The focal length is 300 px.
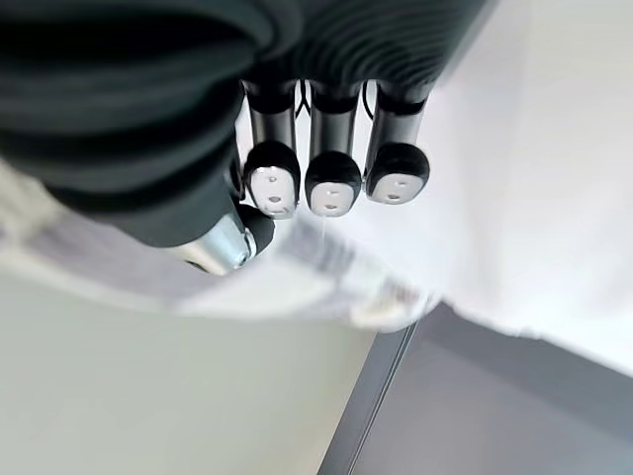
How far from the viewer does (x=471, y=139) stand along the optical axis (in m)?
0.187

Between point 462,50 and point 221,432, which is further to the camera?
point 221,432

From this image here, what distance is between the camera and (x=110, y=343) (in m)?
0.549

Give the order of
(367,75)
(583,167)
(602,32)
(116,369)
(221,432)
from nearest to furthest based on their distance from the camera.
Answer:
1. (367,75)
2. (602,32)
3. (583,167)
4. (116,369)
5. (221,432)

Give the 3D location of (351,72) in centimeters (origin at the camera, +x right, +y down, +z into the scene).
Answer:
(1.0, -4.0, 6.8)

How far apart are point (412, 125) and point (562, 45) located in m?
0.100

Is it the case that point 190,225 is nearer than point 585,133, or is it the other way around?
point 190,225

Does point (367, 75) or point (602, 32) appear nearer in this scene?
point (367, 75)

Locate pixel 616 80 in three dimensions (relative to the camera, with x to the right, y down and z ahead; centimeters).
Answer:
(14.2, -7.8, 13.3)

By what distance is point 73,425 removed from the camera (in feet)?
1.789

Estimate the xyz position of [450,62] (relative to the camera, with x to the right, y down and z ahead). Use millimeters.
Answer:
(73, -96, 154)

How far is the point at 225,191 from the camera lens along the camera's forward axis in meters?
0.073

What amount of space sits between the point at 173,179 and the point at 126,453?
2.670 ft

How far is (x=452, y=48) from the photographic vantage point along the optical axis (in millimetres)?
69

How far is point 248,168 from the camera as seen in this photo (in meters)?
0.098

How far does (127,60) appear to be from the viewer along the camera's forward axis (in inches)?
1.56

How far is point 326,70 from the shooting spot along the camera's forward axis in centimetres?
6.7

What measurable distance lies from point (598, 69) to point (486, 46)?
5.1 centimetres

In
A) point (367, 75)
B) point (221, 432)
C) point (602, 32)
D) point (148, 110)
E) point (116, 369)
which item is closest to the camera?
point (148, 110)

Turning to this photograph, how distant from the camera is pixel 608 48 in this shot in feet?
0.407

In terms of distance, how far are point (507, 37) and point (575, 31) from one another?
0.084ft

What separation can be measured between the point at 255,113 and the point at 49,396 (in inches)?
26.12

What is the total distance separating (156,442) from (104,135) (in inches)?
33.04
